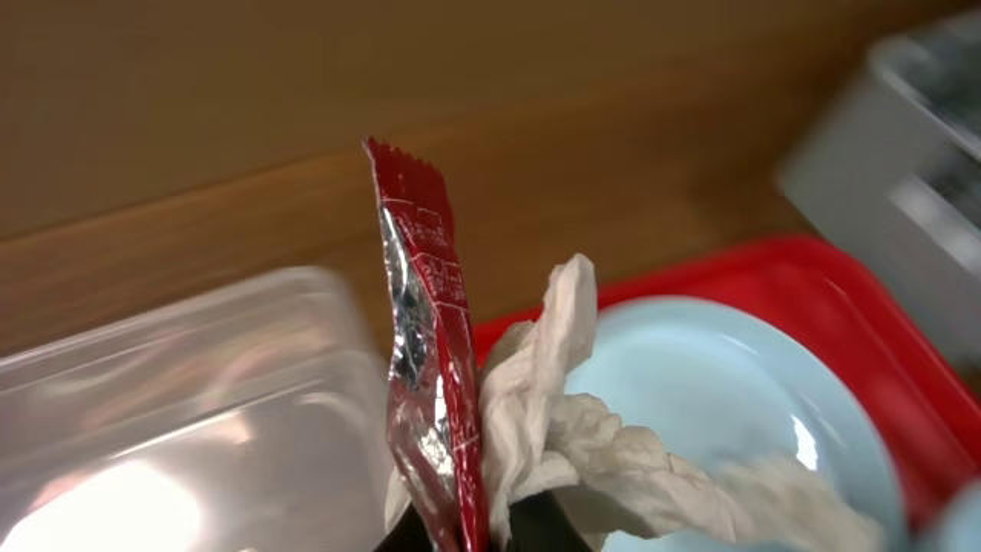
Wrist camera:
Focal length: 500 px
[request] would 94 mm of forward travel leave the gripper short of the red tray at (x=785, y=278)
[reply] Yes
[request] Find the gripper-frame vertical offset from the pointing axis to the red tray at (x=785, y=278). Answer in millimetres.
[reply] down: 66
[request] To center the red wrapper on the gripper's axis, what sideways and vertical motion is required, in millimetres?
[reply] left: 7, up: 24
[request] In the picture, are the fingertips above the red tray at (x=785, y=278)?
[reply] No
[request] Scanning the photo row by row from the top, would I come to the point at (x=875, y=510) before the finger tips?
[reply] No
